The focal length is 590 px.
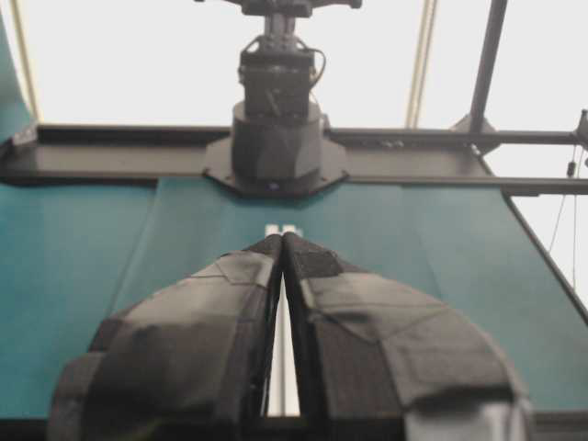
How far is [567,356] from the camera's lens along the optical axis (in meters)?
0.510

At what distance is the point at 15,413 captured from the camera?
0.452 meters

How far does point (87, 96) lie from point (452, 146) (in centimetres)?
98.9

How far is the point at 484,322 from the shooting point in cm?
55.1

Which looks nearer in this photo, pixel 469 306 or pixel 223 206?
pixel 469 306

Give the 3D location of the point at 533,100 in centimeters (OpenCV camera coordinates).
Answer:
(66.8, -31.1, 155.7)

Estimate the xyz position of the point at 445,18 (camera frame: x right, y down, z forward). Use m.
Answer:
(0.409, -0.501, 1.474)

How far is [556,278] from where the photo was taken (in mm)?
610

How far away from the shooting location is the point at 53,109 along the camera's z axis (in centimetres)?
153.2

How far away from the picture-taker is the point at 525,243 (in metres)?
0.670

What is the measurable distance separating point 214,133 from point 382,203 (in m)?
0.328

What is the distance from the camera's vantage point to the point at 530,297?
1.917ft

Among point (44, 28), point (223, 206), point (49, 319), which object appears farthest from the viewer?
point (44, 28)

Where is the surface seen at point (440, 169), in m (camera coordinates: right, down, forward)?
(0.228, -0.069, 0.850)

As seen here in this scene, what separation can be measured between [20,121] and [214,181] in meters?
0.347

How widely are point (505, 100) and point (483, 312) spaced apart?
1.153m

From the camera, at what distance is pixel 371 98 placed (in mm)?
1565

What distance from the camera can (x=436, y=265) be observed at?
62.9 centimetres

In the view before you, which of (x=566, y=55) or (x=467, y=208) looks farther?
(x=566, y=55)

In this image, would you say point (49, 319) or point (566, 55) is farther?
point (566, 55)

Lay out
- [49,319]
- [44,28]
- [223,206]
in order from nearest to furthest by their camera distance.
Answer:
1. [49,319]
2. [223,206]
3. [44,28]

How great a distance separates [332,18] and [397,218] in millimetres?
893

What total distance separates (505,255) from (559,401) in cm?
21.2
